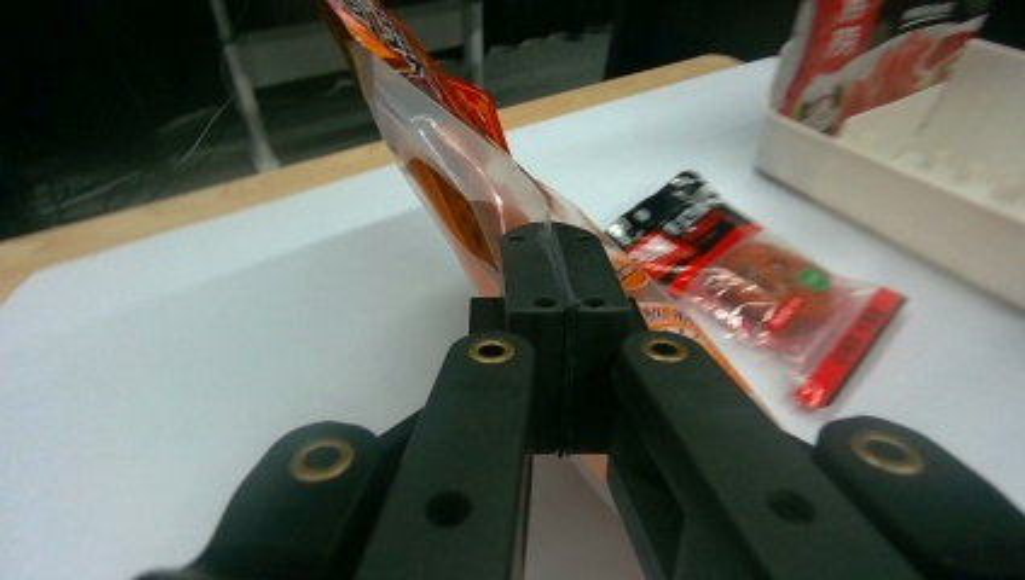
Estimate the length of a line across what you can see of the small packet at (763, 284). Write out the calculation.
Actual size ≈ 15.5 cm
Endpoints: (647, 199), (861, 356)
Size in pixels = √((861 − 647)² + (356 − 199)²) = 265 px
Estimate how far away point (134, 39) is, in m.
1.59
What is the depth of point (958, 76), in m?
0.38
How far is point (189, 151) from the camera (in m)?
1.69
